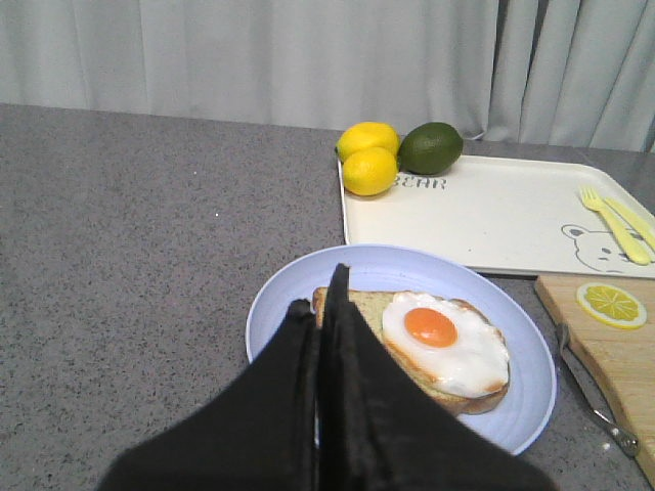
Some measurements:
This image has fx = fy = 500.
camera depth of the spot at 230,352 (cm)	38.4
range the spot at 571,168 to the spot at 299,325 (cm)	70.6
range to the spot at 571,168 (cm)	71.3
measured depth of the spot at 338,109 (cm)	77.2
